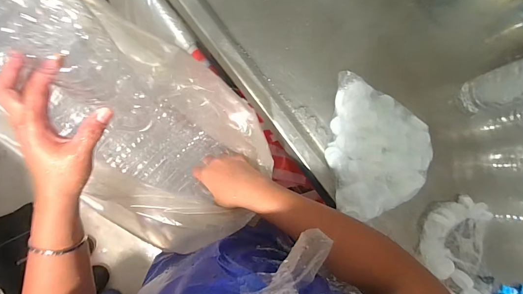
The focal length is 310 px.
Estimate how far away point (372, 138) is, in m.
0.467
